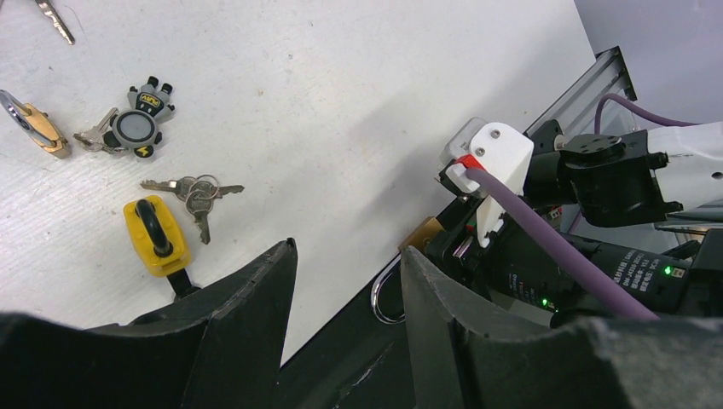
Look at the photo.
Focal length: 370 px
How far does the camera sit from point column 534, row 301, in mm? Somewhere near 251 mm.
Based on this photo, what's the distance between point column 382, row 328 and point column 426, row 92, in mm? Just about 244 mm.
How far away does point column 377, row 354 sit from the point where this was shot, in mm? I'd estimate 350 mm.
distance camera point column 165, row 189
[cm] It's 26.6 cm away.
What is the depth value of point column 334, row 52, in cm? That's 33.5 cm.
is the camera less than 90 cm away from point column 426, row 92 Yep
